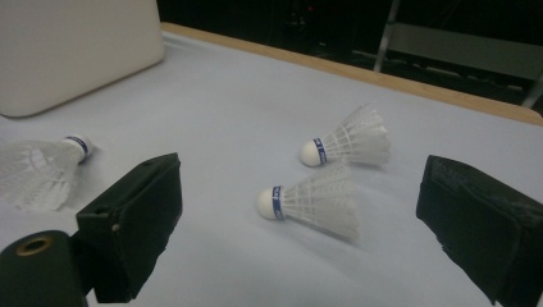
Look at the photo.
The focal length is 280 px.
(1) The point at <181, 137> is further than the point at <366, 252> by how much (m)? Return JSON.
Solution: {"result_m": 0.102}
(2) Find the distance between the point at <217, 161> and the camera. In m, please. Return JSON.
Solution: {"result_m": 0.287}
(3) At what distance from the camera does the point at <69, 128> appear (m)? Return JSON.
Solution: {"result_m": 0.323}
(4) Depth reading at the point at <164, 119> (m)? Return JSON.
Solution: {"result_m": 0.343}
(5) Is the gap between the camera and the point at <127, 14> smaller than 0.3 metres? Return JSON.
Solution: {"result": false}
